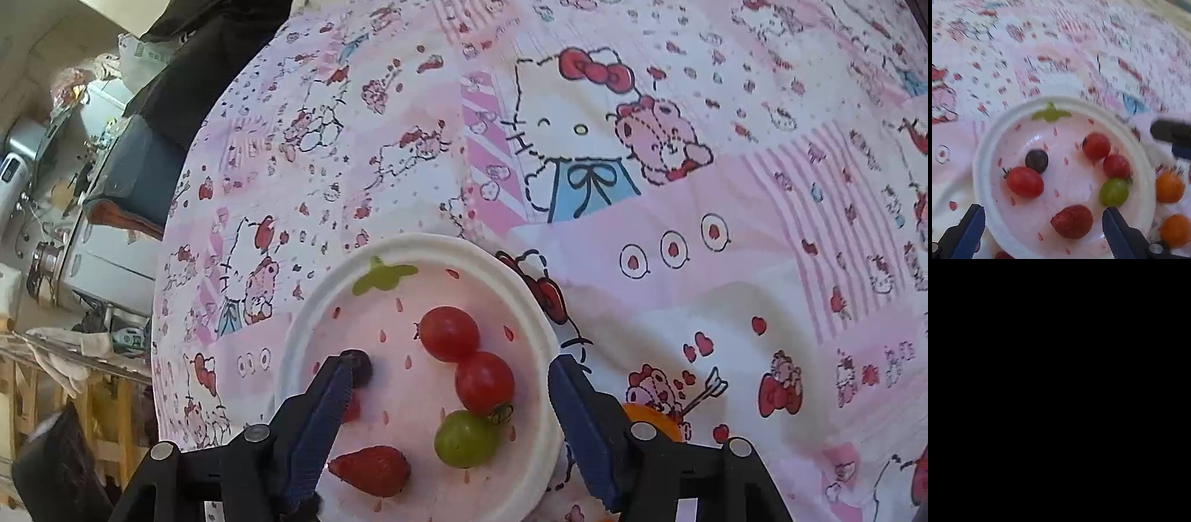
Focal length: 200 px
[INFO] depth to the spot at pixel (937, 187) (centimetres): 14.6
[INFO] the spot at pixel (1012, 38) vs the spot at pixel (1067, 93) depth delta (centimetres): 5.7
[INFO] closer to viewer the spot at pixel (1167, 207) vs the spot at pixel (1001, 13): spot at pixel (1167, 207)
[INFO] the spot at pixel (1012, 38) / the spot at pixel (1001, 13) distance (centimetres): 10.3
[INFO] which nearer the spot at pixel (1066, 89) vs the spot at pixel (1089, 240): spot at pixel (1089, 240)
